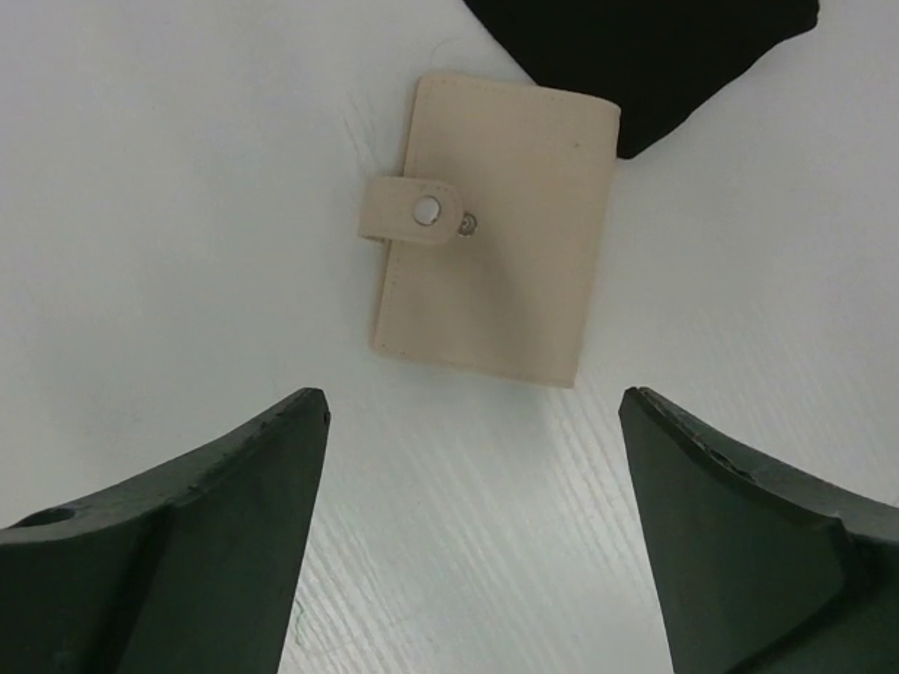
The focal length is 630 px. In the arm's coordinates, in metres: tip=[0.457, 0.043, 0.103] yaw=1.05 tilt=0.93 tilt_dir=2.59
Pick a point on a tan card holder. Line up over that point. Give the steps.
Tan card holder: at (495, 230)
Spot straight below the gripper: (466, 383)
Error right in the picture ≈ 0.010 m
Error up in the picture ≈ 0.055 m
Picture right, in the arm's axes = (cos(yaw), sin(yaw)) = (cos(1.05), sin(1.05)) = (0.498, 0.867)
Picture up, in the arm's axes = (-sin(yaw), cos(yaw)) = (-0.867, 0.498)
Move = error right × picture right + error up × picture up = 0.010 × (0.498, 0.867) + 0.055 × (-0.867, 0.498) = (-0.043, 0.036) m
Goal = tip + move = (0.457, 0.043) + (-0.043, 0.036) = (0.414, 0.079) m
Length of the move = √((-0.043)² + 0.036²) = 0.056 m
Lined up before the move (within 0.02 m)? 0.056 ≥ 0.02, so no
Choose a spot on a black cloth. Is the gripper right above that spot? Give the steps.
Black cloth: at (636, 38)
Spot straight below the gripper: (466, 383)
Error right in the picture ≈ 0.063 m
Error up in the picture ≈ 0.129 m
Picture right, in the arm's axes = (cos(yaw), sin(yaw)) = (cos(1.05), sin(1.05)) = (0.498, 0.867)
Picture up, in the arm's axes = (-sin(yaw), cos(yaw)) = (-0.867, 0.498)
Move = error right × picture right + error up × picture up = 0.063 × (0.498, 0.867) + 0.129 × (-0.867, 0.498) = (-0.080, 0.119) m
Goal = tip + move = (0.457, 0.043) + (-0.080, 0.119) = (0.377, 0.162) m
Length of the move = √((-0.080)² + 0.119²) = 0.143 m
Lined up (within 0.02 m)? 0.143 ≥ 0.02, so no
